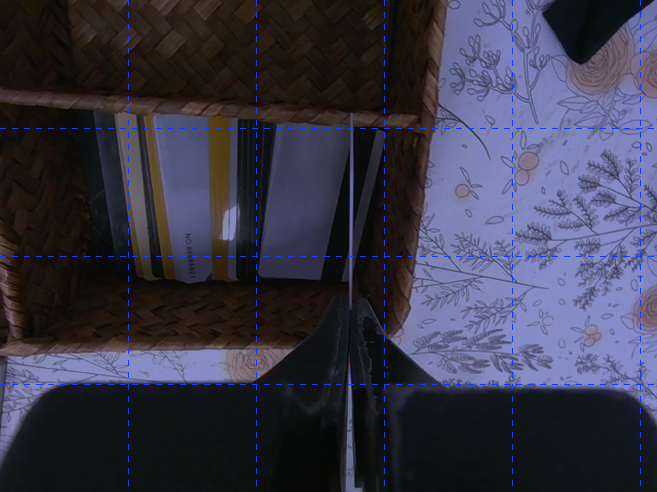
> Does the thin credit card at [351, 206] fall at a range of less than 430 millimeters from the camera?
yes
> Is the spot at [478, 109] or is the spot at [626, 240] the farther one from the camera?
the spot at [626, 240]
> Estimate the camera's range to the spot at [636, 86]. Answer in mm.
242 millimeters
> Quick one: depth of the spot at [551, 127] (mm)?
246 millimeters
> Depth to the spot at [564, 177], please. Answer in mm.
257 millimeters
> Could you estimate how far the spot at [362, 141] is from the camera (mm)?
229 millimeters
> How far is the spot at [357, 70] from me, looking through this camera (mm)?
224 millimeters
